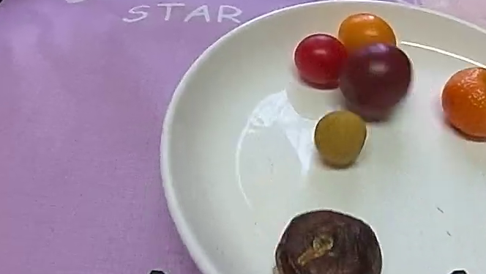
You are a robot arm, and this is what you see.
[request] If the image were cropped to keep only x >= width / 2, would the red cherry tomato at pixel (319, 58) be cut out?
[reply] no
[request] If the robot collected items in top-down order as shown in the photo, which of the yellow-green fruit at pixel (339, 134) or the red cherry tomato at pixel (319, 58) would be collected later?
[reply] the yellow-green fruit
